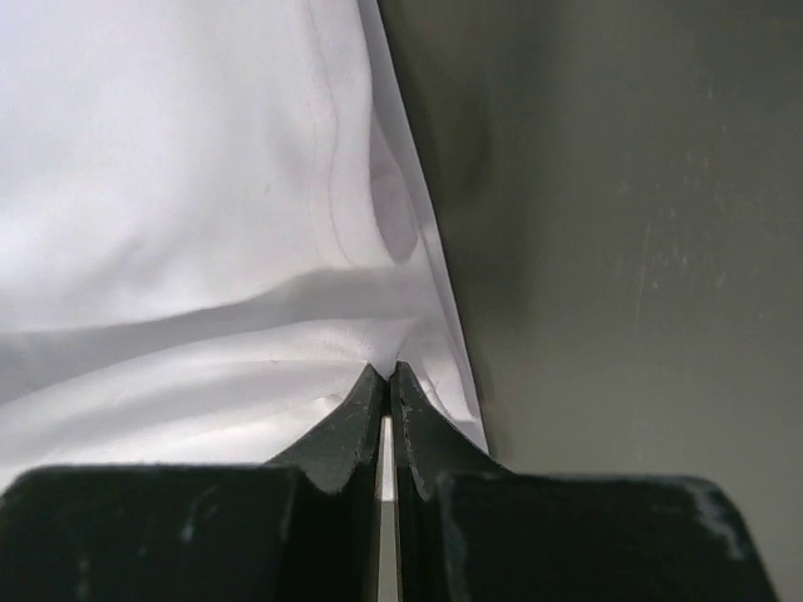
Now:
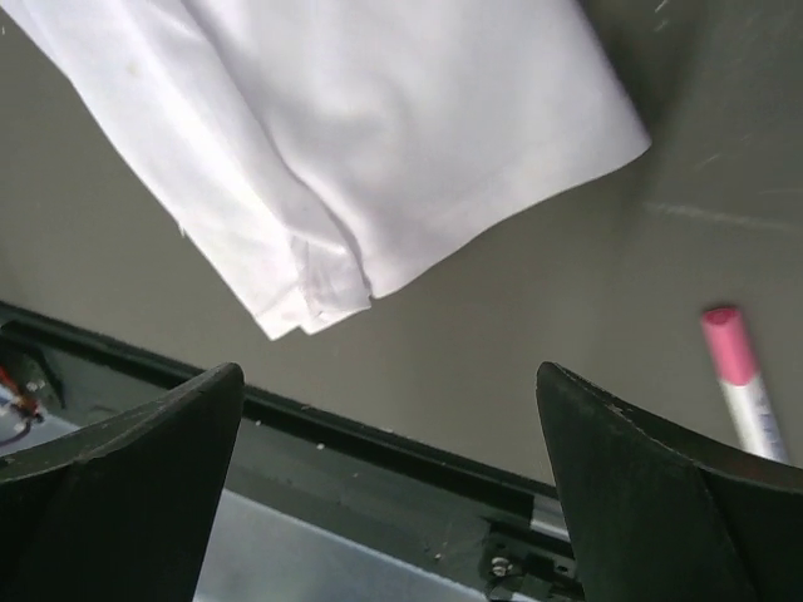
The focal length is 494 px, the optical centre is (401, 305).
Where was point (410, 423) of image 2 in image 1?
out of view
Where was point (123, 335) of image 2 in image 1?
out of view
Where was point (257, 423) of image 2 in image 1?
out of view
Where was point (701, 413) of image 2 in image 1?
out of view
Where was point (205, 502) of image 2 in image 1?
on the gripper
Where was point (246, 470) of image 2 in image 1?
out of view
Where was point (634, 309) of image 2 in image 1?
out of view
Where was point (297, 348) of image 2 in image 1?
out of view
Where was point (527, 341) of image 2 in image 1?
out of view
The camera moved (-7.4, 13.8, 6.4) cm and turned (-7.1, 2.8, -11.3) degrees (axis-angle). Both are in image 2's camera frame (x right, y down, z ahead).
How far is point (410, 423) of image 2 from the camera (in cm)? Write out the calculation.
In image 1: out of view, so can't triangulate
Depth by eye ≈ 30.2 cm
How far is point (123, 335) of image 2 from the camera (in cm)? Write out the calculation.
In image 1: out of view, so can't triangulate
Depth by eye ≈ 36.8 cm
